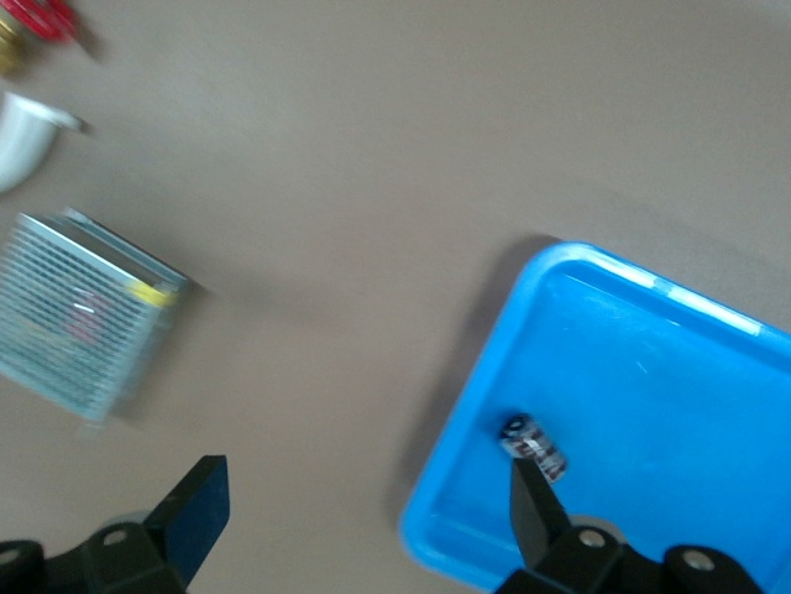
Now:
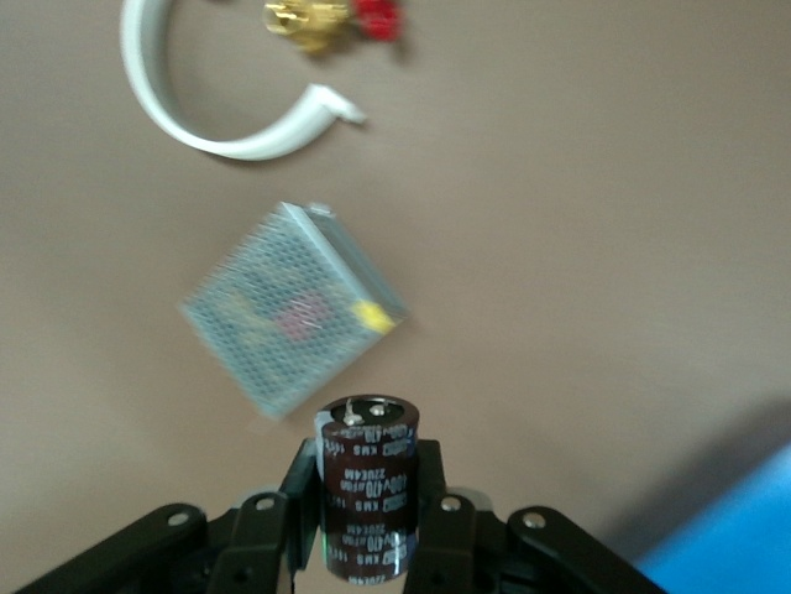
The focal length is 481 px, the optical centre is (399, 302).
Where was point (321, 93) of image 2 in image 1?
[22, 105]
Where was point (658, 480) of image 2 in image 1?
[448, 342]
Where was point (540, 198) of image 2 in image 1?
[262, 141]
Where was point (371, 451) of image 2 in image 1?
moved
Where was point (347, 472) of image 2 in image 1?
moved
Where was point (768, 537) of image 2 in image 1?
[539, 353]
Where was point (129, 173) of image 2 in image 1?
out of view
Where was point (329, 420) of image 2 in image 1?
moved
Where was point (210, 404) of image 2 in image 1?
[54, 431]
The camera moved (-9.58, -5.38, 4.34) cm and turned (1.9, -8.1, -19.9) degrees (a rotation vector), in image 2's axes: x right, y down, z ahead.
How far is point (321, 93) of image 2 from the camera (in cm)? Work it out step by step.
Match in image 1: (22, 105)
Lens distortion: small
Corrected for the turn = (22, 105) rotated by (-1.9, 8.1, 19.9) degrees = (200, 44)
Parallax in x = 200 − 321 = -121 px
Pixels from centre = 200 − 399 = -199 px
Depth = (focal length × move right − pixels from centre × move ahead) / parallax = (481 × (-9.58) − (-199) × 4.34) / (-121) = (-4607.98 − (-863.66)) / (-121) = -3744.32 / (-121) = 30.9 cm
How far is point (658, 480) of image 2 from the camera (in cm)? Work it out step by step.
Match in image 1: (448, 342)
Lens distortion: small
Corrected for the turn = (448, 342) rotated by (-1.9, 8.1, 19.9) degrees = (497, 385)
Parallax in x = 497 − 658 = -161 px
Pixels from centre = 497 − 399 = 98 px
Depth = (focal length × move right − pixels from centre × move ahead) / parallax = (481 × (-9.58) − 98 × 4.34) / (-161) = (-4607.98 − 425.32) / (-161) = -5033.3 / (-161) = 31.3 cm
